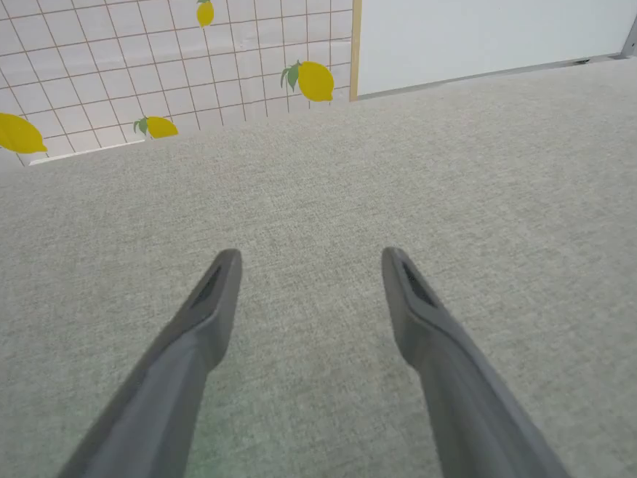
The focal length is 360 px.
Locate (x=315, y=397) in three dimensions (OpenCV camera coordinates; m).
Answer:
(-0.001, 0.046, 0.103)

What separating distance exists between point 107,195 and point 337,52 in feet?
2.256

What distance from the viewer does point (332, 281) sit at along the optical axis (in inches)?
5.29

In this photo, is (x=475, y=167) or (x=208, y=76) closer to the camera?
(x=475, y=167)

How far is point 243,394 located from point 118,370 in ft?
0.138

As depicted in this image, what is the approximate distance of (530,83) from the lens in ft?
0.988

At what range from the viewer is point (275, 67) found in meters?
0.713

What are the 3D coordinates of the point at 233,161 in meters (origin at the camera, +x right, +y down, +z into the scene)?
(-0.050, -0.046, 0.207)

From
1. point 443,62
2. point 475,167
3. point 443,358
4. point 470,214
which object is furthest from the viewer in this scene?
point 443,62

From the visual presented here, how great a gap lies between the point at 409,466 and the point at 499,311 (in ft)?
0.201

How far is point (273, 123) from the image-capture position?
0.813 feet

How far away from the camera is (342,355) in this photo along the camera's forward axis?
113 mm

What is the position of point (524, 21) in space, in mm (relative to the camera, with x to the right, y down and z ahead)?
(623, -659, 1074)

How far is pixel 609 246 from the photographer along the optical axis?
0.483 feet

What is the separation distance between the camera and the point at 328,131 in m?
0.235

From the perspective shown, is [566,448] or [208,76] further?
[208,76]

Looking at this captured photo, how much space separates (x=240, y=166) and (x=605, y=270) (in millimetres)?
176

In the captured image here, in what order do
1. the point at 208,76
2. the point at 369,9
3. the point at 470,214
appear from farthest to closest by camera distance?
the point at 369,9 → the point at 208,76 → the point at 470,214

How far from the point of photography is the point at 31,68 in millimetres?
556

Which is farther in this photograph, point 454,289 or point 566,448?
point 454,289

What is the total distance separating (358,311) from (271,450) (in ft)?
0.168

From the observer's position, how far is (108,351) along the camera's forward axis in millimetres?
113

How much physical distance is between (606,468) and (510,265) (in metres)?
0.069
